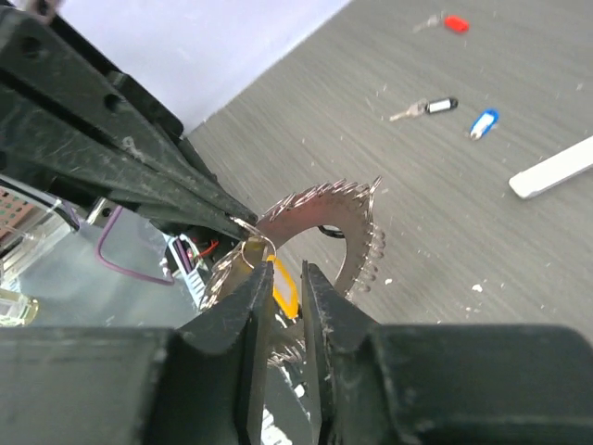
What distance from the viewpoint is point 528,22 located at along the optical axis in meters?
0.57

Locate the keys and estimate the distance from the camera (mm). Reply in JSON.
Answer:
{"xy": [443, 105], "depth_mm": 559}

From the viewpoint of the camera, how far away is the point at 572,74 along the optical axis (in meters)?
0.51

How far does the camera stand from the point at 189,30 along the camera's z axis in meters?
0.69

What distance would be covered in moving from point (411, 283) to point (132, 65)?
0.63 meters

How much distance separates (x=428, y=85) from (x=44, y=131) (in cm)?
58.3

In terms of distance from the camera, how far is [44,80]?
0.448 ft

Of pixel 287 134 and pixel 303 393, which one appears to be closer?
pixel 303 393

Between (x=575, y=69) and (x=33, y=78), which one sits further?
(x=575, y=69)

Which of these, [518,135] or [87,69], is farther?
[518,135]

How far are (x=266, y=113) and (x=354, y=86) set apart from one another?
17.4 cm

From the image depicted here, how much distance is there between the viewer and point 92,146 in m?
0.15

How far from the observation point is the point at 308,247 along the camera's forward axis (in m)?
0.55

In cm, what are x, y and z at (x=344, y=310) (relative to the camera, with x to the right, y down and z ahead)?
(1.4, 2.1, 9.4)

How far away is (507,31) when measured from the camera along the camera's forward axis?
577 mm

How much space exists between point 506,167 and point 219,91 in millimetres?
585

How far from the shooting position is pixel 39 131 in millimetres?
140

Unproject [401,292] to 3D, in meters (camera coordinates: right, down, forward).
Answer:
(0.142, 0.085, 0.469)
